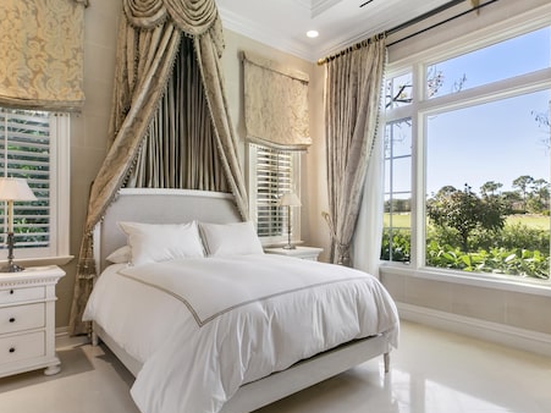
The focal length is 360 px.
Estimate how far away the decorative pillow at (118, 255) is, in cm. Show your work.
Opposite edges: (106, 257), (131, 257)
True size ≈ 20.2 cm
Size in the image = 131 - 106 = 25 px
Distance = focal length · true size / size in the image = 360 · 20.2 / 25 = 290.9 cm
